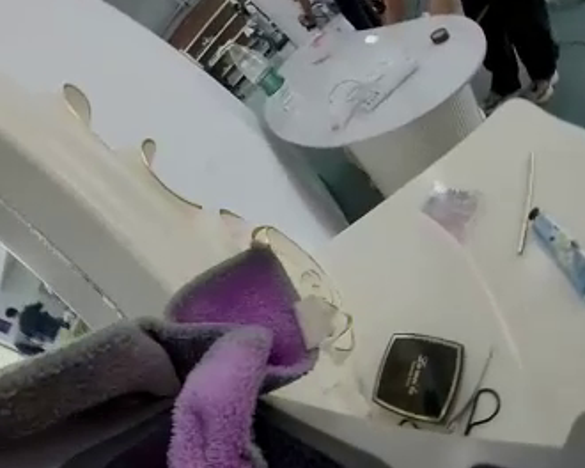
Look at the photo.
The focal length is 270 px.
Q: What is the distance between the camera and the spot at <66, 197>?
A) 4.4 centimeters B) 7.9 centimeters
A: B) 7.9 centimeters
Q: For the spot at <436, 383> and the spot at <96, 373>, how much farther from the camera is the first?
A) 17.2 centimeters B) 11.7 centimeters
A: B) 11.7 centimeters
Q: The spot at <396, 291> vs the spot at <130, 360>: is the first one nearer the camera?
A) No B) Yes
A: A) No
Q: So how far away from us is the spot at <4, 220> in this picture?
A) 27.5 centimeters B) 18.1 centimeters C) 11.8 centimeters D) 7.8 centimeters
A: D) 7.8 centimeters
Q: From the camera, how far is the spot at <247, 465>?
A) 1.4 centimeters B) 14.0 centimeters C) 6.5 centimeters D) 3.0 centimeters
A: C) 6.5 centimeters
